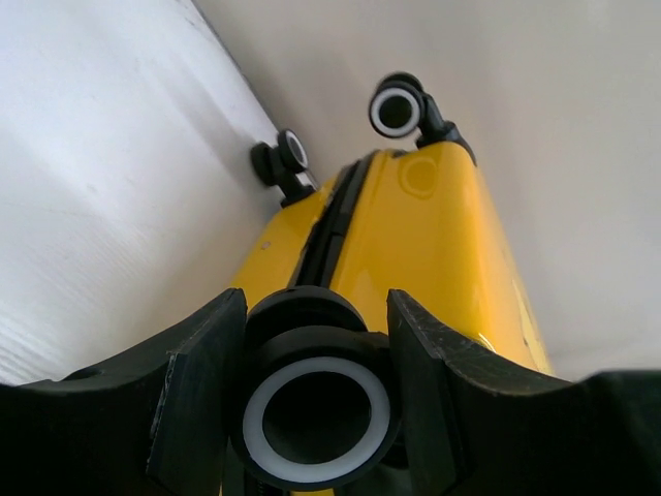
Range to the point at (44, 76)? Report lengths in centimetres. 26.6 centimetres.
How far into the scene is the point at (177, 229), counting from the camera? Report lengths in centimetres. 33.0 centimetres.
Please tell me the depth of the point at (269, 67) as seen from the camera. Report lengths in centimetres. 53.3 centimetres.
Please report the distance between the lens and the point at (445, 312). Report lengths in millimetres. 189 millimetres.
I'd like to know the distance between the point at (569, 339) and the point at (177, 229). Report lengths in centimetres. 86.9 centimetres.
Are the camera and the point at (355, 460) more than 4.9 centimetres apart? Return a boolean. True
